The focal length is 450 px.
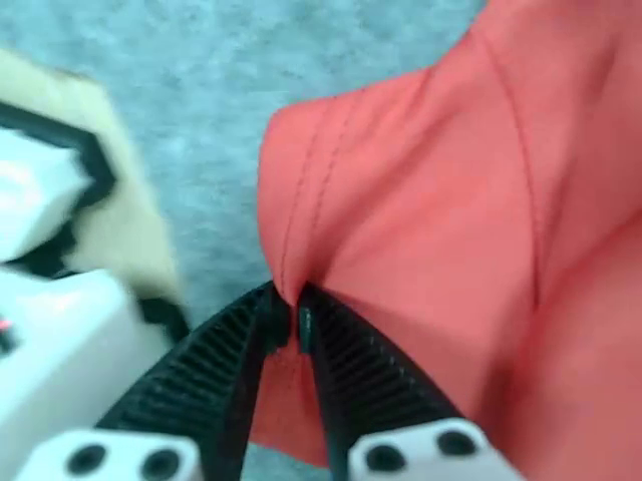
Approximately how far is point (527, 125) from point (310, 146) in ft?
0.144

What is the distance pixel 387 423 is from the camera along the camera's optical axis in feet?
0.275

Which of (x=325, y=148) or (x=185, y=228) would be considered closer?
(x=325, y=148)

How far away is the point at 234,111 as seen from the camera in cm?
10.3

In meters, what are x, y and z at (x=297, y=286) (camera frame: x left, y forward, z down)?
(0.005, 0.116, 0.013)

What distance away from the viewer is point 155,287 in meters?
0.136

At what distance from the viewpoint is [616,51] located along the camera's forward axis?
81 millimetres

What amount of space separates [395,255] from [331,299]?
20 millimetres

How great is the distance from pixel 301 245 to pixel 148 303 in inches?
2.29

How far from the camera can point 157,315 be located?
135 mm

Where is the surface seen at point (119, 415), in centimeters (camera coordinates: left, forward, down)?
(3.6, 8.4, 3.3)

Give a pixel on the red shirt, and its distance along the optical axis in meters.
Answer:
(421, 221), 0.104 meters

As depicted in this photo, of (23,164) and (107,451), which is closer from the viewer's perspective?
(107,451)

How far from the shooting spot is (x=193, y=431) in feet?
0.270

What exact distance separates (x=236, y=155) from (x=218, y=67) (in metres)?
0.020

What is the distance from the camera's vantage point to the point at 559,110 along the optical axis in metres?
0.089

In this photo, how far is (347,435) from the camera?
8.2 centimetres

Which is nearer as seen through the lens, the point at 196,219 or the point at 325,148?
the point at 325,148
